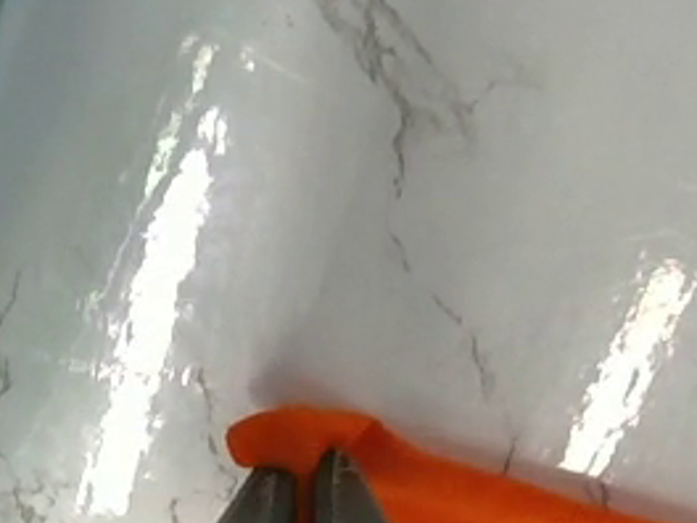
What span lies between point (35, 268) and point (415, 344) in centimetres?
5.4

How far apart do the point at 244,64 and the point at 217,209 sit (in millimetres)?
19

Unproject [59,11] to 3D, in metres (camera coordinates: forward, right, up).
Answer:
(0.132, -0.036, 0.031)

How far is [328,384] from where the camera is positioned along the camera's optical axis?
14.6cm

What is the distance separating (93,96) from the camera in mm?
135

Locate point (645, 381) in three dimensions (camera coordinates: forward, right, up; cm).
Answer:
(14.4, 4.1, -1.7)

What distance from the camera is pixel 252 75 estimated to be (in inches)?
5.24

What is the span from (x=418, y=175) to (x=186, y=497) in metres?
0.060

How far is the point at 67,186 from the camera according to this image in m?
0.139

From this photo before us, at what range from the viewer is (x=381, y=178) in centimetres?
13.6

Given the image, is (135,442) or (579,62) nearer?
(579,62)

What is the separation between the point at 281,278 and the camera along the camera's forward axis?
142 millimetres

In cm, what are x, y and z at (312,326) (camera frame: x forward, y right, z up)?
(14.4, -0.5, -0.9)

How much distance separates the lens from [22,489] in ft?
0.507

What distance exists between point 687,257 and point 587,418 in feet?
0.087

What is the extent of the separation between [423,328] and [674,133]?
0.041 meters

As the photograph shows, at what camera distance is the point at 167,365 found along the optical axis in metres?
0.147

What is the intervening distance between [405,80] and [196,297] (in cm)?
4.1

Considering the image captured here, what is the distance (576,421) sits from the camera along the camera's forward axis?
146mm
